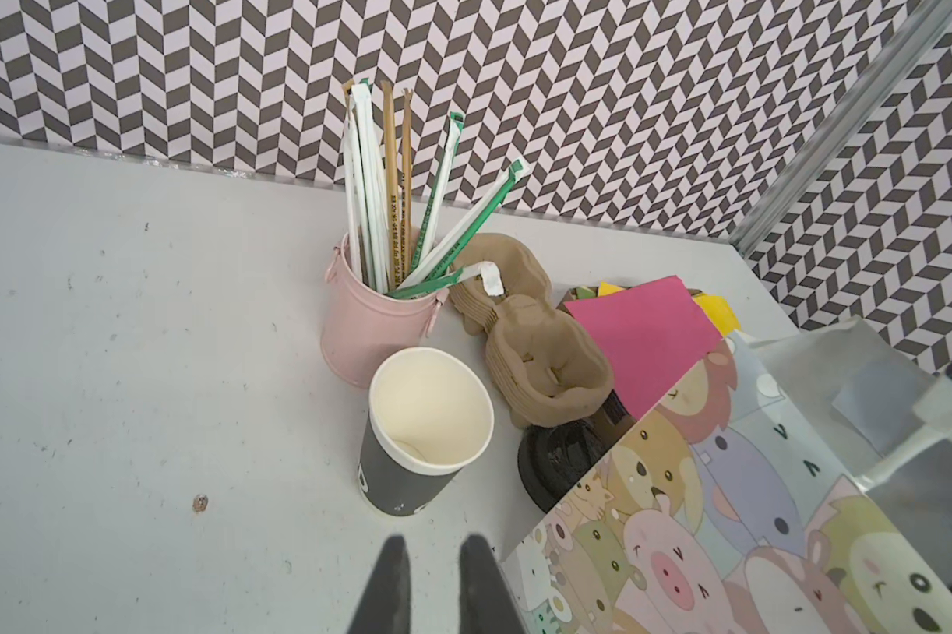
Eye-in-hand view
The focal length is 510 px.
<question>how far left-right is the cup near (426, 437) relative to the hand
I need it in centimeters.</question>
<answer>Right by 0.6 centimeters.</answer>
<question>Along the approach direction, how far is the cup near (426, 437) past the fingertips? I need it in centimeters.</question>
<answer>24.7 centimeters.</answer>
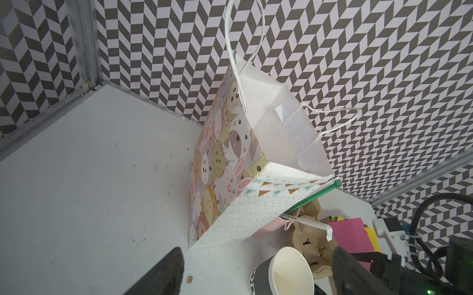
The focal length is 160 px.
<question>how far left-right is the white gift bag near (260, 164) relative to the hand
I need it in centimeters.</question>
<answer>Right by 0.8 centimeters.</answer>
<question>Along the approach direction, how far is the white gift bag past the fingertips? I need it in centimeters.</question>
<answer>7.8 centimeters.</answer>
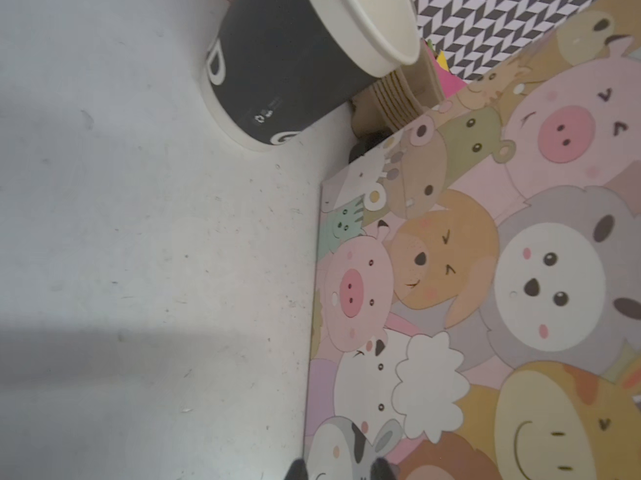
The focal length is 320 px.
<question>how far left-right is the cup near (318, 31) relative to the hand
I need it in centimeters.</question>
<answer>Left by 0.4 centimeters.</answer>
<question>Along the approach direction, how far is the cup near (318, 31) past the fingertips? I need it in centimeters.</question>
<answer>11.9 centimeters.</answer>
